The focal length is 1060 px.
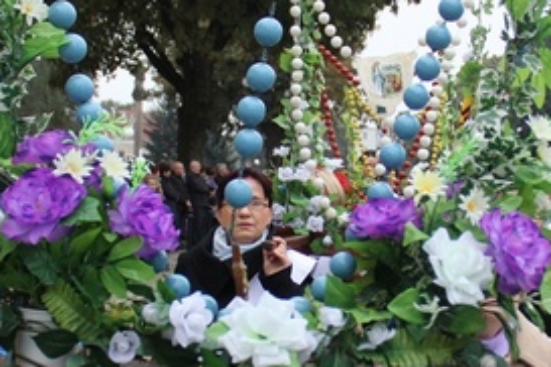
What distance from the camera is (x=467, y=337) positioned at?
88.0 inches

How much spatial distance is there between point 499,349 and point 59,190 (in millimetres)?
990

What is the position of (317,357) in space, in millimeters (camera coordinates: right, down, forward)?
(89, 363, 2227)

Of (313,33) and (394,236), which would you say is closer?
(394,236)

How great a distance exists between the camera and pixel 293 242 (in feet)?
12.2

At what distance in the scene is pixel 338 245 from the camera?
2613 millimetres

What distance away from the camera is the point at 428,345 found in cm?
224

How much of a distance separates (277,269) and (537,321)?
1.84 m

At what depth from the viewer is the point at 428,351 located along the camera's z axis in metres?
2.23

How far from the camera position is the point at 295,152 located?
3.12 m

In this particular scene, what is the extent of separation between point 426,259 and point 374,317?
189 millimetres

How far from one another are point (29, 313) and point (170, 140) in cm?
5112

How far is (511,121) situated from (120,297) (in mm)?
1030

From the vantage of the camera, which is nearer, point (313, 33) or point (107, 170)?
point (107, 170)

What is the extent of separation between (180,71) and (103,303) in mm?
3889

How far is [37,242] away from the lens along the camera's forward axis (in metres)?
2.26

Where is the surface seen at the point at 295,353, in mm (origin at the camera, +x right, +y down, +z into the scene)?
(42, 348, 2194)

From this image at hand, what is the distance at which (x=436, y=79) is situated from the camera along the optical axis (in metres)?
2.83

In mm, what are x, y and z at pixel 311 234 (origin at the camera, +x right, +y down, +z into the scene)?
(111, 154, 3203)

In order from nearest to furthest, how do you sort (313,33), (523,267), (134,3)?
(523,267)
(313,33)
(134,3)

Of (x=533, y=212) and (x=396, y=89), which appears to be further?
(x=396, y=89)

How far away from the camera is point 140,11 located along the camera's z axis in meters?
5.56

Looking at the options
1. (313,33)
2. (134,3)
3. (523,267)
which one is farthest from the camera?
(134,3)
